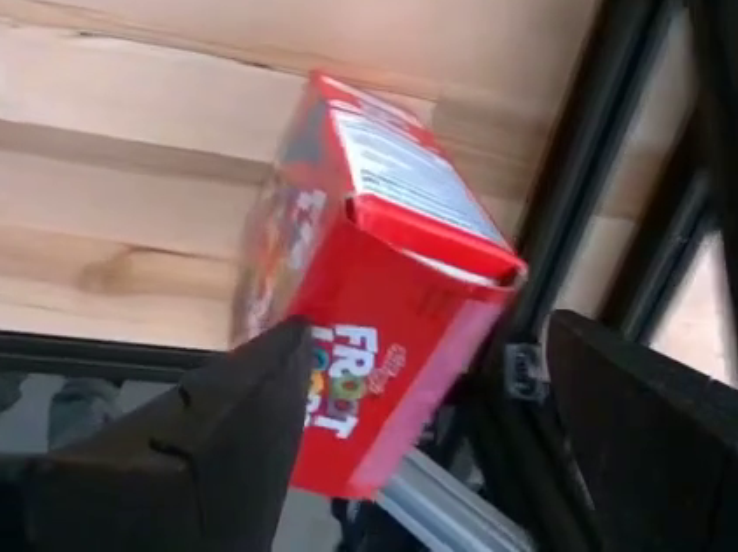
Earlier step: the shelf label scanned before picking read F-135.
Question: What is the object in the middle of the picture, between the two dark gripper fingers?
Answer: A Froot Loops cereal box

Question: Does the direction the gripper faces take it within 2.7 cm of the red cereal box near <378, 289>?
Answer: Yes

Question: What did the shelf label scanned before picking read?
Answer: F-135

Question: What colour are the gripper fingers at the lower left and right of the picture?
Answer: The gripper fingers are black.

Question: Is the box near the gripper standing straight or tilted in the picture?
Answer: The box is tilted in the picture.

